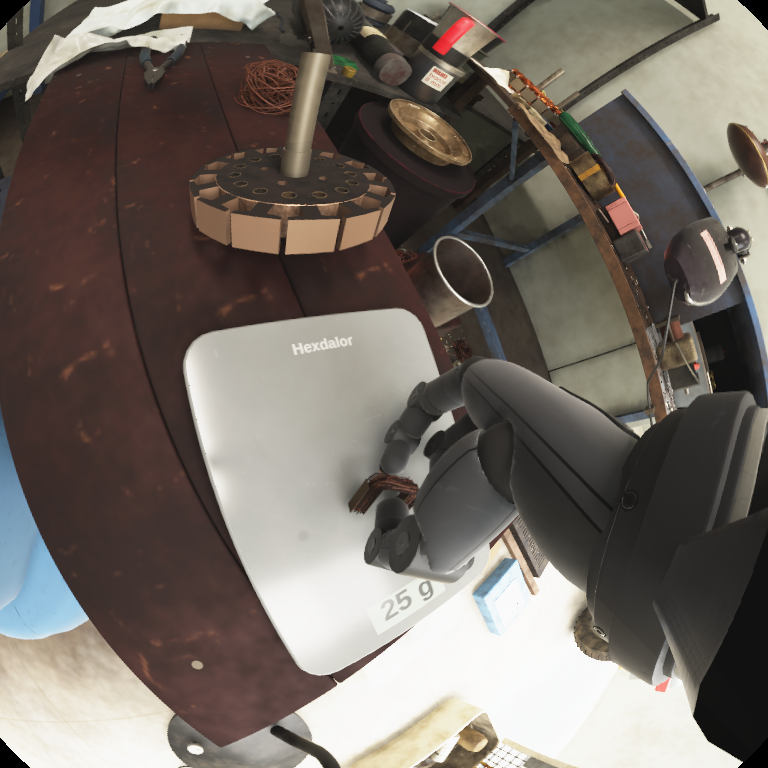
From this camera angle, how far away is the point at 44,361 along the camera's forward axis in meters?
0.11

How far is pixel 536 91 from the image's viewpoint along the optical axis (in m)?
0.41

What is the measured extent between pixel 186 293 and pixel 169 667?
0.23 meters

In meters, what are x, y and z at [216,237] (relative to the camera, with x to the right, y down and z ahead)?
(-0.094, -0.083, 0.147)

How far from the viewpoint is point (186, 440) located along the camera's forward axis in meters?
0.15

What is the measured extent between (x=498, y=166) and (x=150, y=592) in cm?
131.8

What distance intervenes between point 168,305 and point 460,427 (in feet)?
0.61

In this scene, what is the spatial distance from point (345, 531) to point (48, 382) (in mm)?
200

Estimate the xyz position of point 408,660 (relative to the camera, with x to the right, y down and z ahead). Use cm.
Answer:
(6.2, 69.5, 57.5)

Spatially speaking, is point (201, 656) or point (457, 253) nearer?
point (201, 656)

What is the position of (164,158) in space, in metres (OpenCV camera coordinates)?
(-0.181, -0.186, 0.167)

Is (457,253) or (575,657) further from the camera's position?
(575,657)

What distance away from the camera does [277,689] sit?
12.7 cm

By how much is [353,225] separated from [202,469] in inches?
6.27

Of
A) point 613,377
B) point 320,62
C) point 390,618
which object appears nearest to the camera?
point 320,62

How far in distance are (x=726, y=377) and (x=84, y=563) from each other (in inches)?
45.57

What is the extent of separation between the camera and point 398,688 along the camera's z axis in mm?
538

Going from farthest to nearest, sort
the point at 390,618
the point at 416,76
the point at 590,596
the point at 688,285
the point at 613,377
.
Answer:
the point at 613,377
the point at 416,76
the point at 688,285
the point at 390,618
the point at 590,596

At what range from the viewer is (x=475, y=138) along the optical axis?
112.0 cm

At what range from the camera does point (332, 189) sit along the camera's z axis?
0.17 m

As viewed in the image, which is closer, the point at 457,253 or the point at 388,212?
the point at 388,212

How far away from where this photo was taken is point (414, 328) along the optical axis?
231mm

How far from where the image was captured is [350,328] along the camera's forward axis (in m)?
0.20
